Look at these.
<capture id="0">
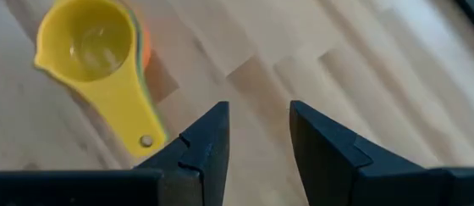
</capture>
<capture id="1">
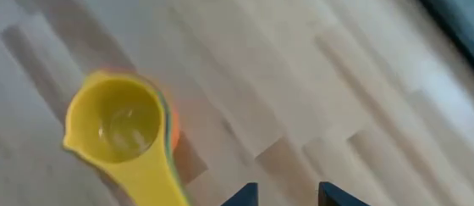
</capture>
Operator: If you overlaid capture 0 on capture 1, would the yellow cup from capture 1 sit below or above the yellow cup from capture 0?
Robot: below
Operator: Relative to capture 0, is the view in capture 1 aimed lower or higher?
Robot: higher
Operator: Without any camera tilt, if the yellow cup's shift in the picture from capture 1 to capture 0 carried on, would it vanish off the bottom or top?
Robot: top
